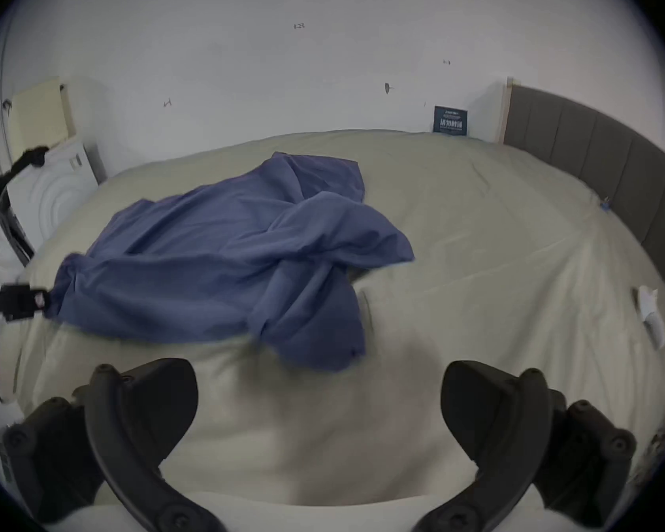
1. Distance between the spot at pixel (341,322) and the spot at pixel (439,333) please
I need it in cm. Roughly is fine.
Approximately 8 centimetres
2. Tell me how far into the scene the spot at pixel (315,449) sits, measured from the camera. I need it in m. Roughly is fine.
Approximately 0.12 metres
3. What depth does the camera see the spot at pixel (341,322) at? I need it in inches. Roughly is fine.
Approximately 7 inches
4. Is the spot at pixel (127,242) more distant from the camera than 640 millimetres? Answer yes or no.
No
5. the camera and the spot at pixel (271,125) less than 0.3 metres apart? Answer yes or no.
No
